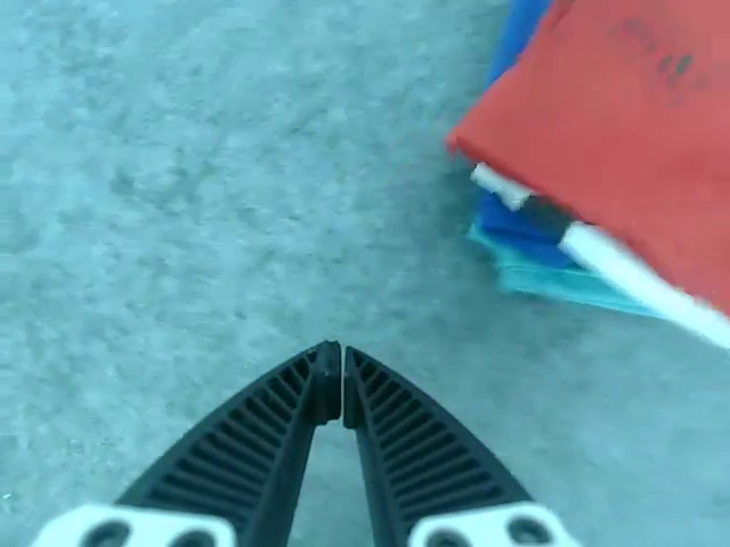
Depth to the spot at x=32, y=441, please.
A. 464 mm
B. 244 mm
C. 1676 mm
D. 881 mm
B
Tell me if the spot at x=448, y=242 is nearer to the camera than 600 mm.
A. Yes
B. No
A
Camera-to-spot at x=178, y=282 range?
A. 254 mm
B. 161 mm
C. 102 mm
A
Say the depth of the spot at x=88, y=451.
A. 35 mm
B. 245 mm
C. 128 mm
D. 67 mm
B
Estimate the true distance between the spot at x=448, y=242 and the spot at x=178, y=282.
A. 136 mm
B. 266 mm
A
